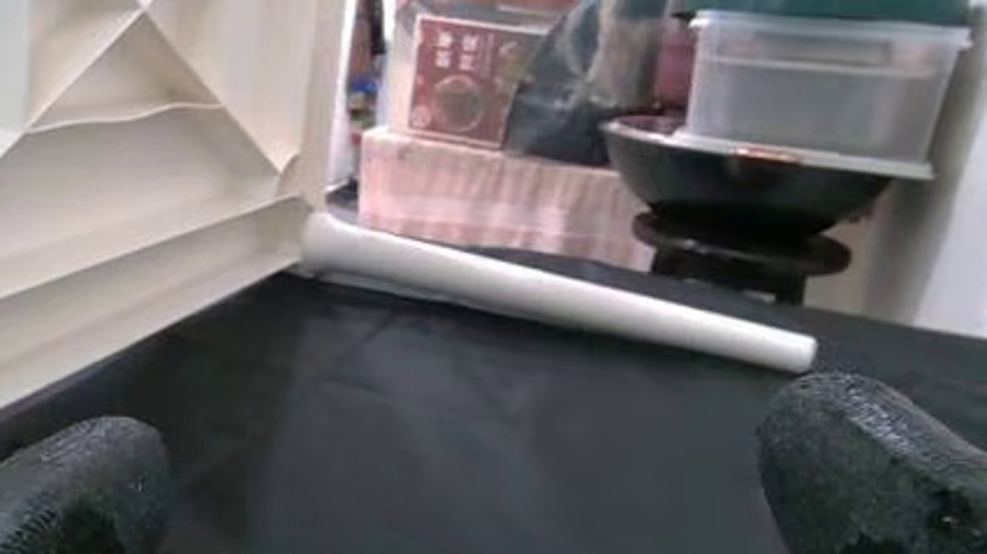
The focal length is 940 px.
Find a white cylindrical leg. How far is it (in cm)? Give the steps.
Pixel: (334, 249)
Opposite edges: (304, 239), (810, 367)
Span in pixels = sqrt((810 - 304)^2 + (367 - 239)^2) = 522 px
True span: about 37.9 cm
Distance from the camera = focal length * true span / span in pixels = 940 * 37.9 / 522 = 68.2 cm
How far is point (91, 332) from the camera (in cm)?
49.1
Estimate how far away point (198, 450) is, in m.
0.47
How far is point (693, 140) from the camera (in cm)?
103.7
